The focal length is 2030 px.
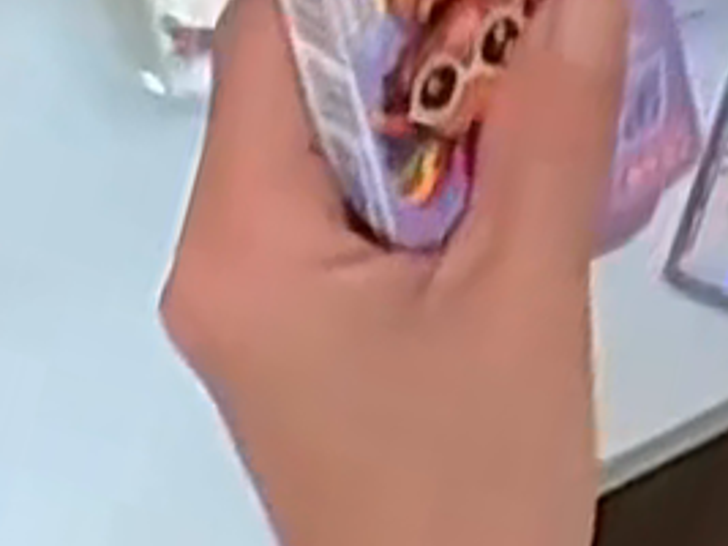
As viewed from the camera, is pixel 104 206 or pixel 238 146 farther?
pixel 104 206

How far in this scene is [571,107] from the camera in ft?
1.046

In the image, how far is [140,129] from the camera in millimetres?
511

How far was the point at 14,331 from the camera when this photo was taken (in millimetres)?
499

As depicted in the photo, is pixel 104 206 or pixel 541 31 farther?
pixel 104 206

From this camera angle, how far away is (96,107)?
51.1 centimetres

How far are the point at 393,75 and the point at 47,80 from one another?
218 millimetres

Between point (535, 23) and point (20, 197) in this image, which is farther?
point (20, 197)

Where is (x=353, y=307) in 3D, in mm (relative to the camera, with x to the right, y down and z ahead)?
(-2, 5, 314)

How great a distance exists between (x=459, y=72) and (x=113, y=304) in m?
0.201

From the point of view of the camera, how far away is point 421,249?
0.328 meters

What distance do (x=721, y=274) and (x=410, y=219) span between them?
0.745ft

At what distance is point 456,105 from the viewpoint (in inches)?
12.77

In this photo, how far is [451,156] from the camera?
325mm

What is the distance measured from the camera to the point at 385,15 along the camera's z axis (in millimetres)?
305

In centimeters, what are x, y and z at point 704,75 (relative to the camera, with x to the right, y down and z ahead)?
(9.3, -5.5, 57.1)

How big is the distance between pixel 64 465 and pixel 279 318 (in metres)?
0.196

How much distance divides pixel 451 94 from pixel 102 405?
0.678 ft

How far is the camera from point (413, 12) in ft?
1.010

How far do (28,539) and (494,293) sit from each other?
8.61 inches

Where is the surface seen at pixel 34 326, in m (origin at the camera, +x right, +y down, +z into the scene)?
(-0.082, 0.013, 0.500)
